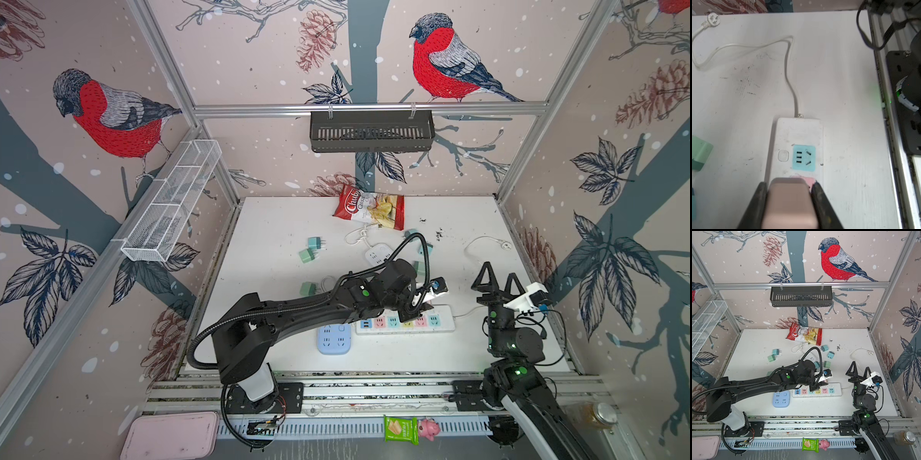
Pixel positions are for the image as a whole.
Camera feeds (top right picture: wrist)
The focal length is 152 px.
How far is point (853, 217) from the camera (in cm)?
21.5
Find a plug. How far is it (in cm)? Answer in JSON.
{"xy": [790, 206], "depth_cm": 7.2}
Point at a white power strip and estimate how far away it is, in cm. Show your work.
Position in the image: (796, 131)
Edge pixels: (772, 148), (823, 153)
Apparent size = √((823 − 772)² + (153 − 148)²) = 51 px
Actual size ≈ 7.8 cm
Distance = focal length × actual size / apparent size = 152 × 7.8 / 51 = 23.2 cm
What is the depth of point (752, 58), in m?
0.374
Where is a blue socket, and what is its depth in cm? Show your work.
Position in the image: (803, 157)
Edge pixels: (792, 157), (815, 158)
Apparent size = √((815 − 792)² + (158 − 157)²) = 23 px
Actual size ≈ 3.4 cm
Distance = focal length × actual size / apparent size = 152 × 3.4 / 23 = 22.5 cm
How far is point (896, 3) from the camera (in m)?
0.113
